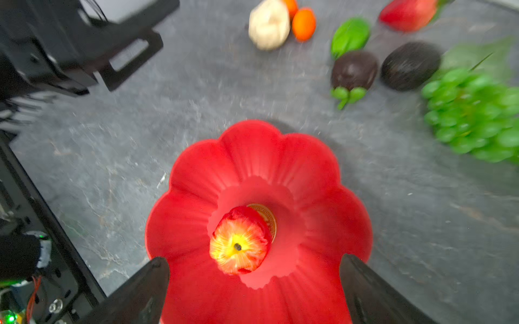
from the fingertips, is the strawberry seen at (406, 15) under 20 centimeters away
no
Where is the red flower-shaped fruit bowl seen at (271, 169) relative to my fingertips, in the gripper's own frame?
right by 2.8 centimeters, down by 4.1 centimeters, forward by 16.7 centimeters
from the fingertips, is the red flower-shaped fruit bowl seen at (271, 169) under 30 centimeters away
yes
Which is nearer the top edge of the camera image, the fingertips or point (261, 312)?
the fingertips
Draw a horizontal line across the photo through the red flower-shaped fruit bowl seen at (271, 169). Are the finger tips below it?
yes
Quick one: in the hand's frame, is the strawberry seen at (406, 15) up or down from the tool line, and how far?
up by 15.0 centimeters
